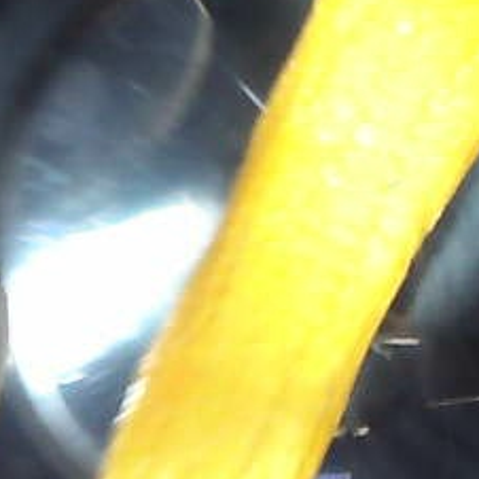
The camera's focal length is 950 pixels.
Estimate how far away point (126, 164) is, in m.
0.20
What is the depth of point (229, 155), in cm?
19.9
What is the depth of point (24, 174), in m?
0.20
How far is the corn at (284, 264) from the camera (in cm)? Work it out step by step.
Real size: about 2.9 cm
Edge pixels: (220, 231), (385, 317)
Size in the image = sqrt((385 - 220)^2 + (317 - 231)^2) = 186 px
Depth = focal length * real size / size in the image = 950 * 2.9 / 186 = 14.8 cm
